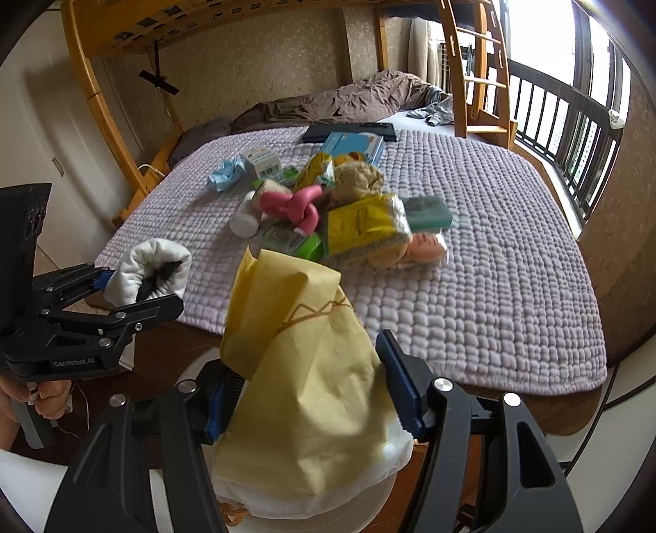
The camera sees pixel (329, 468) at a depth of 6.8 centimetres.
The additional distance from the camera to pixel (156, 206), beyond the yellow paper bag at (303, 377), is 29.5 centimetres.
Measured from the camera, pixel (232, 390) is 8.4 centimetres away.
